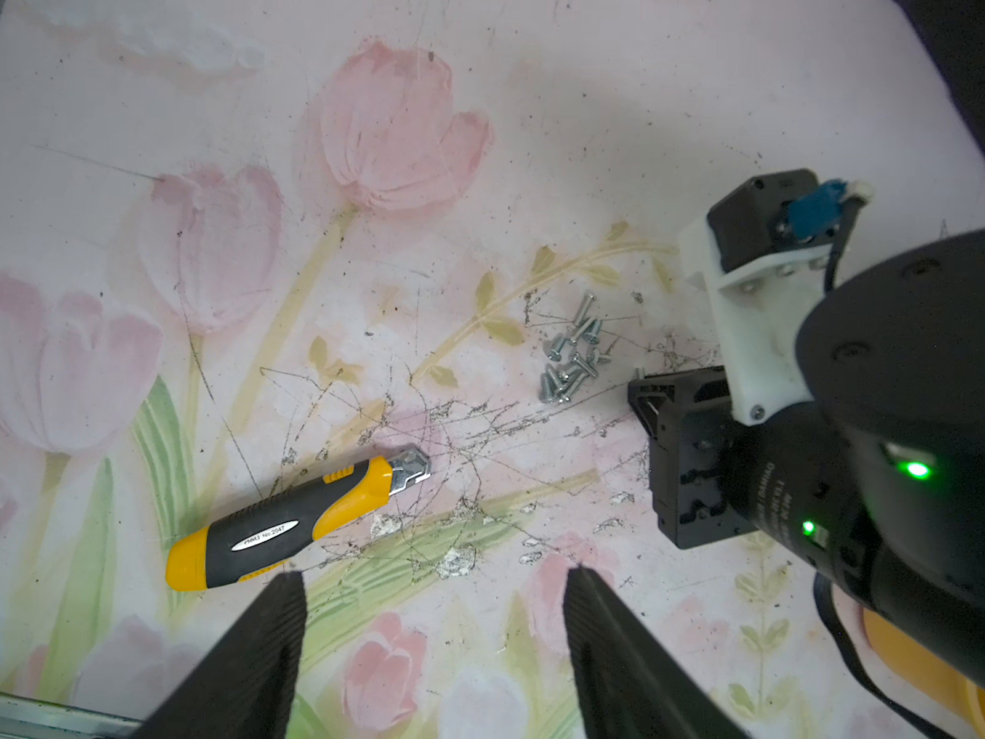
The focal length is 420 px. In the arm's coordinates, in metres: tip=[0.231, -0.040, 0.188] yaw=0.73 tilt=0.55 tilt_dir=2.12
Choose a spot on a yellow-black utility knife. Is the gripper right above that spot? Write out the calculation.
Yellow-black utility knife: at (243, 545)
Where the gripper would land: (407, 469)
Gap right in the image: about -0.094 m
Gap up in the image: about -0.036 m
Image right, in the arm's axes = (cos(yaw), sin(yaw)) = (cos(0.73), sin(0.73)) = (0.745, 0.667)
Image up, in the arm's axes = (-sin(yaw), cos(yaw)) = (-0.667, 0.745)
Move = gap right * image right + gap up * image up = -0.094 * (0.745, 0.667) + (-0.036) * (-0.667, 0.745) = (-0.046, -0.090) m
Target = tip + move = (0.231, -0.040) + (-0.046, -0.090) = (0.185, -0.130) m
Length of the move = sqrt((-0.046)^2 + (-0.090)^2) = 0.101 m
Lined up (within 0.02 m)? 0.101 >= 0.02, so no
